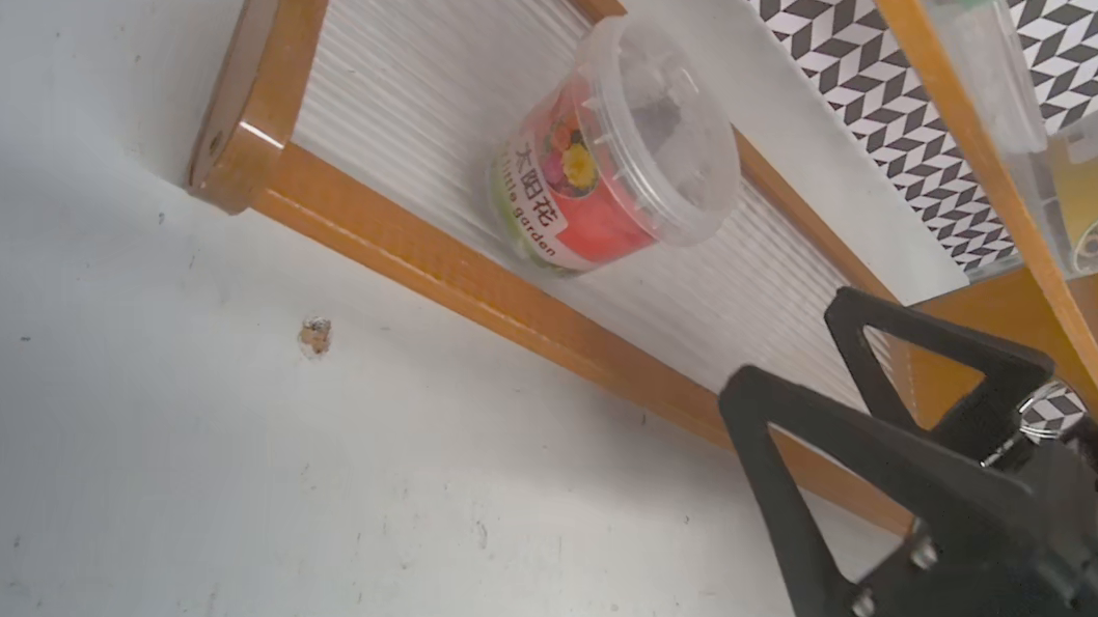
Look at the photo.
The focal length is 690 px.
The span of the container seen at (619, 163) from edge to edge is 6.9 centimetres.
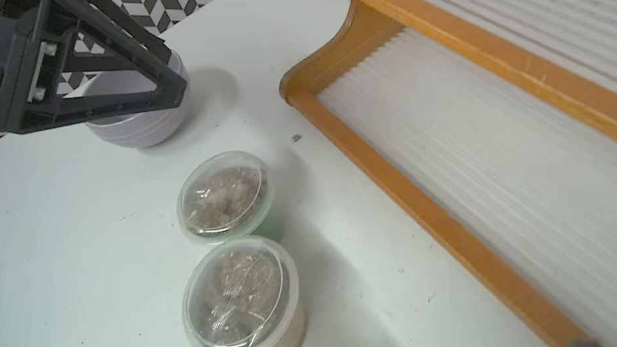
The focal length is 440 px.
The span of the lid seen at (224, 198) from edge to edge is 7.4 centimetres.
